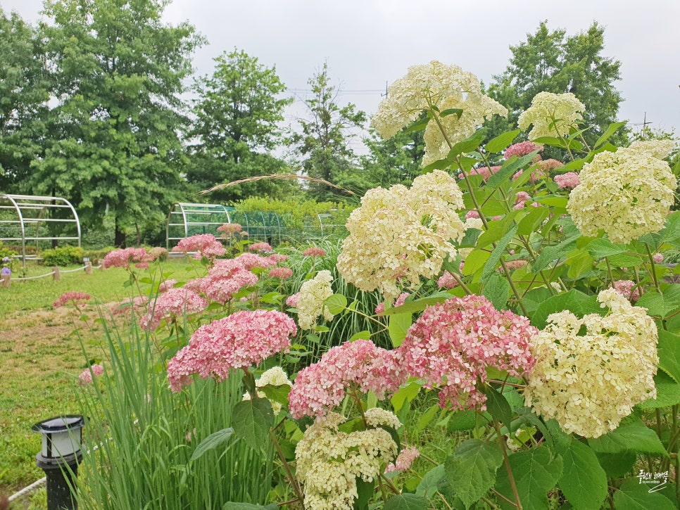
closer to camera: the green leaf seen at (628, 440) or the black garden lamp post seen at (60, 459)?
The green leaf.
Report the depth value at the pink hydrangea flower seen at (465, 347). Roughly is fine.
About 68 cm.
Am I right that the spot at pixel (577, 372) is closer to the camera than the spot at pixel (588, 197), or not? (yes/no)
Yes.
